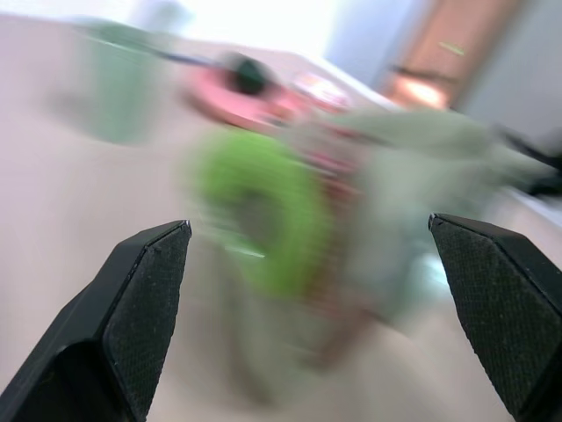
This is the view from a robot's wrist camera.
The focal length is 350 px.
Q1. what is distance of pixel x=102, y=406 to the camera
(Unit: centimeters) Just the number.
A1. 6.0

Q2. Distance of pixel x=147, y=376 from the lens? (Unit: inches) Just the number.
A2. 2.8

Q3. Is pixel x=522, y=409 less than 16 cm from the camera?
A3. yes

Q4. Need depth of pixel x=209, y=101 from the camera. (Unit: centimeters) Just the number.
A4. 48.4

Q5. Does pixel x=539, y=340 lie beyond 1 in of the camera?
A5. yes

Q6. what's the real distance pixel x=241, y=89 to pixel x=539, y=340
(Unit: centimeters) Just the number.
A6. 50.8

